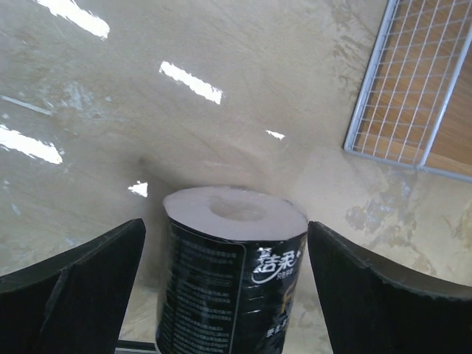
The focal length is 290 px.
How distant is the roll at <237, 240> from the gripper fingertips? Report lengths in inches.
=> 0.4
